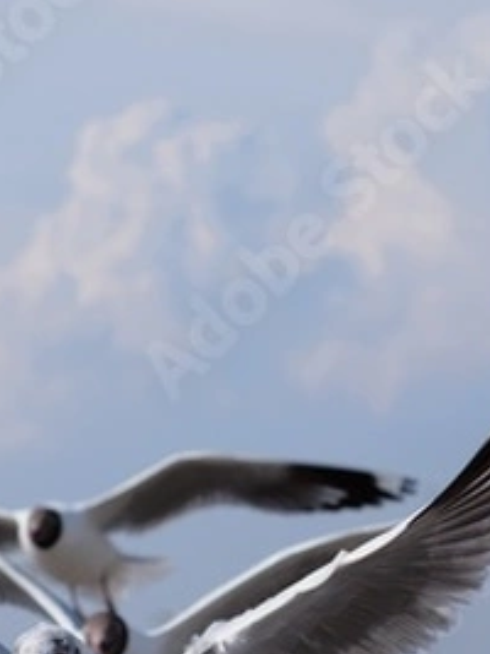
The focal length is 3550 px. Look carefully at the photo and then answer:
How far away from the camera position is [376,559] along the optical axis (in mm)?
7220

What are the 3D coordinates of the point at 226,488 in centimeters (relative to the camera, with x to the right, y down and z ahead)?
(-7, 64, 1409)

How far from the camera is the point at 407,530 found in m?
7.02

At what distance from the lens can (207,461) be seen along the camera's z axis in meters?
13.9

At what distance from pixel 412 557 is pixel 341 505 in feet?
21.4

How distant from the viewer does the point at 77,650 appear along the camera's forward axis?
23.8 ft

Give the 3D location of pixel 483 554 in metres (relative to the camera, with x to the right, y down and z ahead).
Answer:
(0.49, 0.46, 7.22)

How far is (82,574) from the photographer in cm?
1333

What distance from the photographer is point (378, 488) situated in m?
13.9

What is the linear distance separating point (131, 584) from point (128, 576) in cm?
4

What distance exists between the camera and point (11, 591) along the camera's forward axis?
12224 mm

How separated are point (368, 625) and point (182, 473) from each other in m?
6.28

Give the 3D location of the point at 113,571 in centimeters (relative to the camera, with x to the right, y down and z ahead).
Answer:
(-50, 93, 1342)

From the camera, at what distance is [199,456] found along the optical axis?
1385cm

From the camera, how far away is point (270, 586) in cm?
1082
